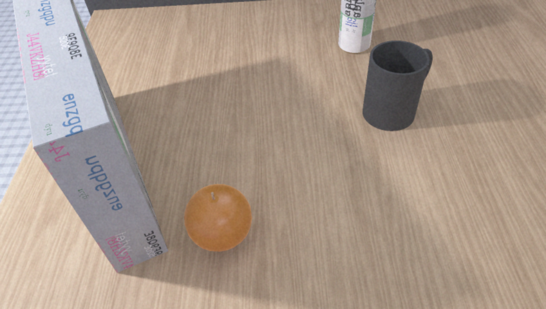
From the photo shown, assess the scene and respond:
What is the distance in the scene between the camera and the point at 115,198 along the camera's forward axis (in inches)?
15.85

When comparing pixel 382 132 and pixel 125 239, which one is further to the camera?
pixel 382 132

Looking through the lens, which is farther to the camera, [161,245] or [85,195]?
[161,245]

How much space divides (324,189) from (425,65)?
0.198 m

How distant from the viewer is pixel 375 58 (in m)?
0.585

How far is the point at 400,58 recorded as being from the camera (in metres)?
0.595

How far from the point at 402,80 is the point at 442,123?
11.4 centimetres

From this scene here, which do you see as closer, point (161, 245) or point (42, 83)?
point (42, 83)

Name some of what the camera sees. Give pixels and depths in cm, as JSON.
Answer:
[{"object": "box", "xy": [84, 132], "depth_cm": 34.1}, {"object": "mug", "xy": [395, 89], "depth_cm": 54.9}]

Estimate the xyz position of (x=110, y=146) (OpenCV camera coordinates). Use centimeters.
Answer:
(-13.4, -0.7, 36.0)

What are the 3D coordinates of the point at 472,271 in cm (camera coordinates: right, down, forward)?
(21.0, 12.3, 46.0)

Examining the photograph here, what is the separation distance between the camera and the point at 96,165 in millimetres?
368

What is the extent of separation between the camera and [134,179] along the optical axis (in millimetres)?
397

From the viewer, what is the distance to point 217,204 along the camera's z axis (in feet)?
1.481

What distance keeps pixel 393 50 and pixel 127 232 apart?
405 mm

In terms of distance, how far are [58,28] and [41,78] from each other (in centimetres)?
8.1

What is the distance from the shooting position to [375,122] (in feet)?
1.976

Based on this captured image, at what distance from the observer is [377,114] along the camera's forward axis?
59.0 centimetres
